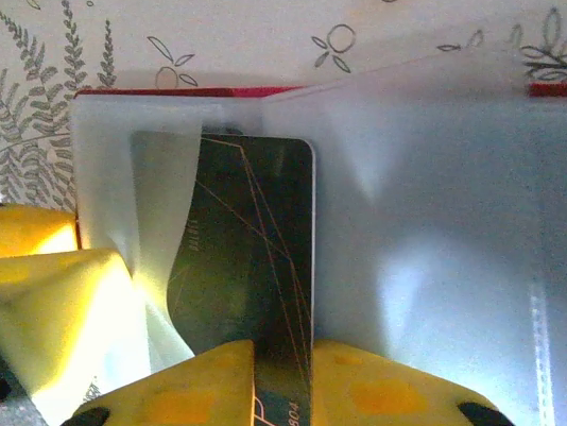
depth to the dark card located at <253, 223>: 93 millimetres
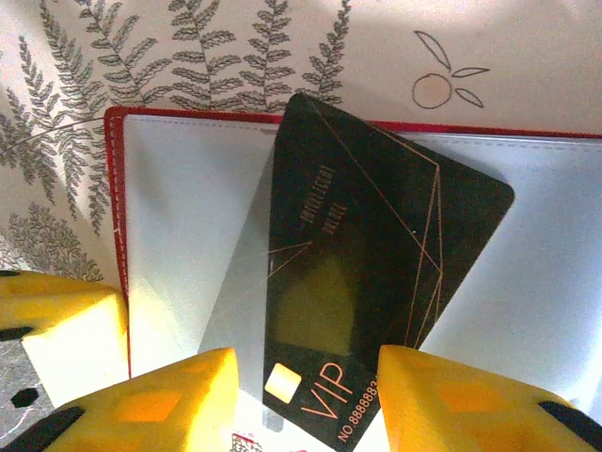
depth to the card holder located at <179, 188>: 108 millimetres
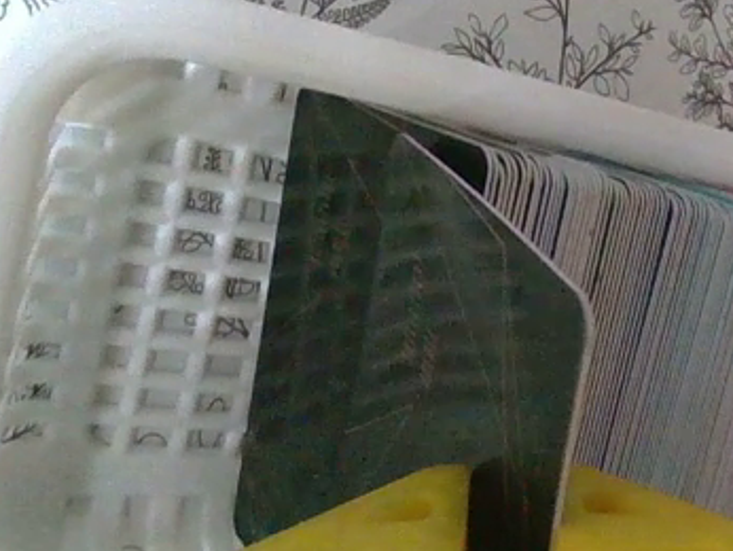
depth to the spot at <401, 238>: 105 millimetres
